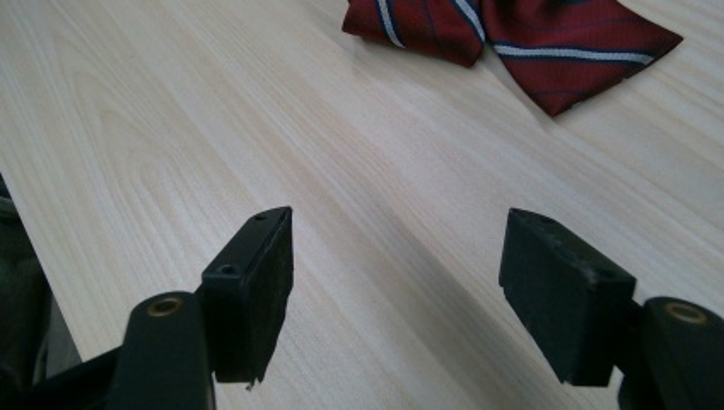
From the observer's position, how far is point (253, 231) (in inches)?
3.30

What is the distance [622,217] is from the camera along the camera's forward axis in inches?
5.51

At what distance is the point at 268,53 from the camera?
201 millimetres

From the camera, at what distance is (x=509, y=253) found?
0.097 m

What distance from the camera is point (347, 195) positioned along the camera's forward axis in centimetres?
16.7

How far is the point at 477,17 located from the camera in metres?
0.163

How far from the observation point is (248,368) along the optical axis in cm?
6.9

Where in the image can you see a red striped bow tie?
[531,35]

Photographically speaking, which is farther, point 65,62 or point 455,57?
point 65,62

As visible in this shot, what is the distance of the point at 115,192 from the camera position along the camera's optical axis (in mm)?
196

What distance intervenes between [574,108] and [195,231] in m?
0.180

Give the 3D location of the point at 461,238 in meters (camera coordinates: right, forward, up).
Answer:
(0.041, 0.151, -0.014)

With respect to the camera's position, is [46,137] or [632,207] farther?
[46,137]

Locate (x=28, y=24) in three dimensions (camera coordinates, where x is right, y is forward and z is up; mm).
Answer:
(-231, 257, 125)

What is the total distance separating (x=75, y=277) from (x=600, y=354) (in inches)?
8.75

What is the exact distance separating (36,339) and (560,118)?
1.099 ft

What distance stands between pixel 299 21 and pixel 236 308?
0.599 ft
